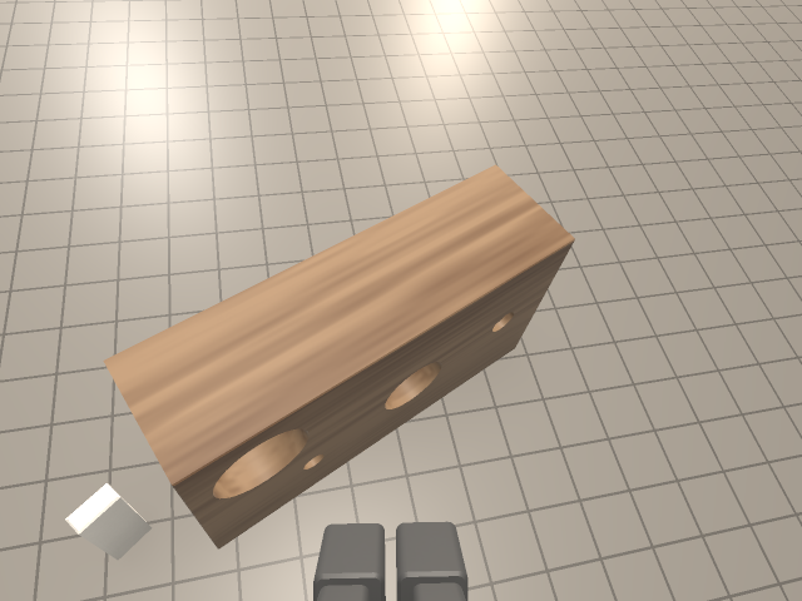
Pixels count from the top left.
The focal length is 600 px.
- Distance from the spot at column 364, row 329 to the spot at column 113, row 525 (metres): 0.122 m
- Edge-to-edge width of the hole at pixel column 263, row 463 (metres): 0.038 m
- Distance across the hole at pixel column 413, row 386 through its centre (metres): 0.031 m
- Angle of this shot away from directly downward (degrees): 34 degrees
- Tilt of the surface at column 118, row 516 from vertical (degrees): 0 degrees
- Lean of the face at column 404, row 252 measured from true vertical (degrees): 90 degrees
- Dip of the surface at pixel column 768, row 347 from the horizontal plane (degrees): 0 degrees
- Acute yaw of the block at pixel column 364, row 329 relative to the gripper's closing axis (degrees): 36 degrees
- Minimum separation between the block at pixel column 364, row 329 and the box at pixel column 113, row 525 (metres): 0.018 m
